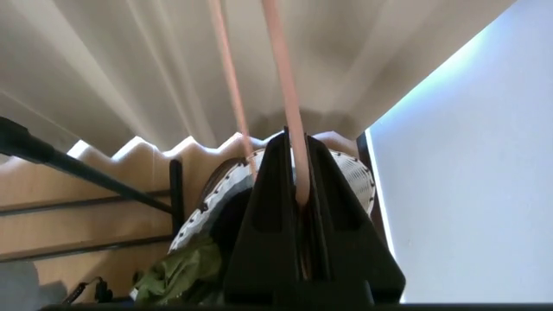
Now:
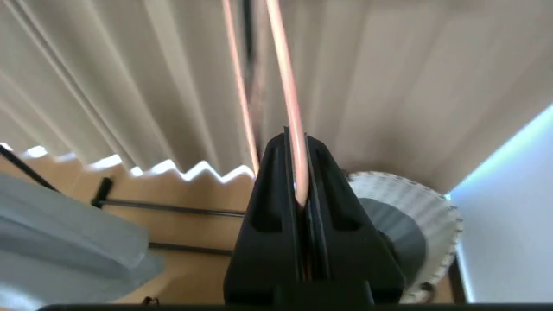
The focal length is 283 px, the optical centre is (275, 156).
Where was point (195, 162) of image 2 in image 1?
[70, 144]
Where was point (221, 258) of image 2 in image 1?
[133, 253]
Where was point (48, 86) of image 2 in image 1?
out of view
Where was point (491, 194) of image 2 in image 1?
[409, 139]
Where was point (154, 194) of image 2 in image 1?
[24, 197]
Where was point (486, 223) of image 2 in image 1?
[404, 167]
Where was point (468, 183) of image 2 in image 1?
[388, 123]
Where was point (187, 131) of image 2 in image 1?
[32, 117]
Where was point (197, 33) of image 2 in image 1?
out of view
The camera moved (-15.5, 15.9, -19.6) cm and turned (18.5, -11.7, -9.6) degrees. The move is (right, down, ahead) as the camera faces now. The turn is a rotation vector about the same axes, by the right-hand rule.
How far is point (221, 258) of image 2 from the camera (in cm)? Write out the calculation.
Match in image 1: (133, 253)
Lens distortion: small
With the camera's turn undone = (133, 253) rotated by (-18.5, 11.7, 9.6) degrees = (161, 332)
Parallax in y = 332 - 258 = 74 px
Pixels from centre = 332 - 156 = 176 px
Depth = (focal length * move down - pixels from centre * move ahead) / parallax = (283 * 15.9 - 176 * (-19.6)) / 74 = (4499.7 - (-3449.6)) / 74 = 7949.3 / 74 = 107.4 cm
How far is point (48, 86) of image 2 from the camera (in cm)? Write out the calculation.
Match in image 1: out of view, so can't triangulate
Depth by eye ≈ 87.6 cm
